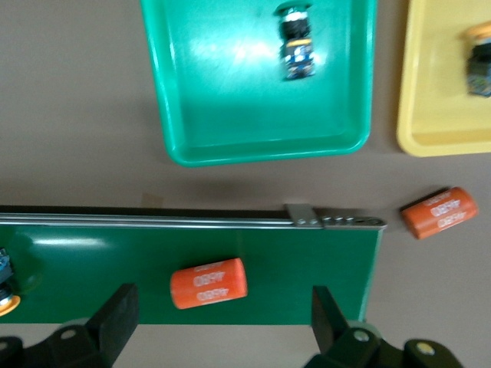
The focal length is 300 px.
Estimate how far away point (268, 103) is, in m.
0.37
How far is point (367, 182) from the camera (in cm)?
41.3
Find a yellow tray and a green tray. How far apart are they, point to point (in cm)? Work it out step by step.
Yellow tray: pixel (443, 120), depth ~ 38.4 cm
Green tray: pixel (231, 110), depth ~ 37.6 cm
Difference in the image plane ~ 27.7 cm
Depth difference = 38.4 - 37.6 = 0.8 cm
Distance = sqrt(difference in the image plane**2 + depth difference**2) = sqrt(27.7**2 + 0.8**2) = 27.7 cm
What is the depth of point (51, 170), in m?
0.40
